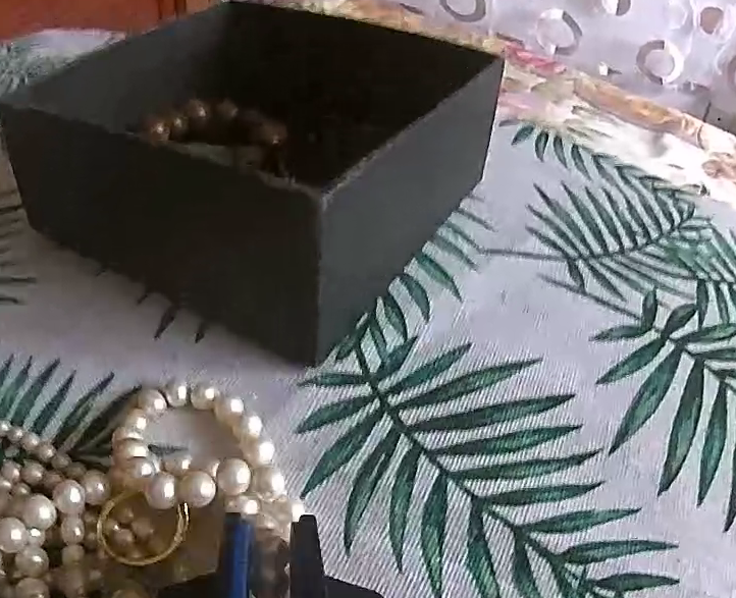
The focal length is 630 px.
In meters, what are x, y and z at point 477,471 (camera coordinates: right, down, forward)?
(0.028, 0.042, 0.152)

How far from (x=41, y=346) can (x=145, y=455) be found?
2.42 inches

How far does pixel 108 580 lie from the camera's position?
0.115 metres

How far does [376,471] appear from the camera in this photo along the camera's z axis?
0.491 ft

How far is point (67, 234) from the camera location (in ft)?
0.645

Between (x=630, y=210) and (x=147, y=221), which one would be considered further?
(x=630, y=210)

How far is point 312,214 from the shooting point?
13.6cm

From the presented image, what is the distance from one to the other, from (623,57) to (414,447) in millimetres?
1990

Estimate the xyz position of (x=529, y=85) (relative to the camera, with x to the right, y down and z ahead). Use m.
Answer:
(0.324, -0.422, 1.159)

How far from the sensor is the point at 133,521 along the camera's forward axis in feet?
0.408

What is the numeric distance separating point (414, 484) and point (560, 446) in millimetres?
44

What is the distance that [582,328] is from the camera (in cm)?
19.7

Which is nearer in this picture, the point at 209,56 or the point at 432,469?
the point at 432,469

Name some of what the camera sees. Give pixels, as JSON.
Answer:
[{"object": "brown bead bracelet", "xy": [222, 127]}, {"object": "black open box", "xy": [261, 171]}, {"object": "gold ring", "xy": [142, 528]}]

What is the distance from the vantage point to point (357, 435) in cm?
15.8

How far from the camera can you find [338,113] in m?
0.256

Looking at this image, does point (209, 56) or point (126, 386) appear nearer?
point (126, 386)

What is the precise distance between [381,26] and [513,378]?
0.145m
